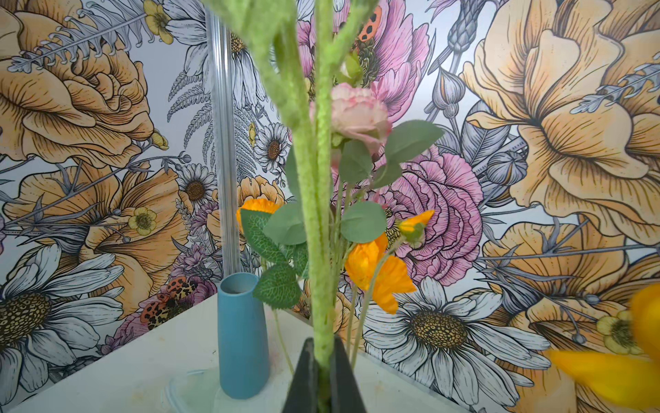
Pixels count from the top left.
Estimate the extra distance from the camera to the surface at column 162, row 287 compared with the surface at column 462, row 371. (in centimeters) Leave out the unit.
15.0

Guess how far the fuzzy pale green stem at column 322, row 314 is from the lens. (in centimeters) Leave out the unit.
8.2

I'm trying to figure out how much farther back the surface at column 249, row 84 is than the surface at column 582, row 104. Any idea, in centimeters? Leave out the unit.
29.1

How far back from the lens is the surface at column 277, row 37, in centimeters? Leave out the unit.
6.4

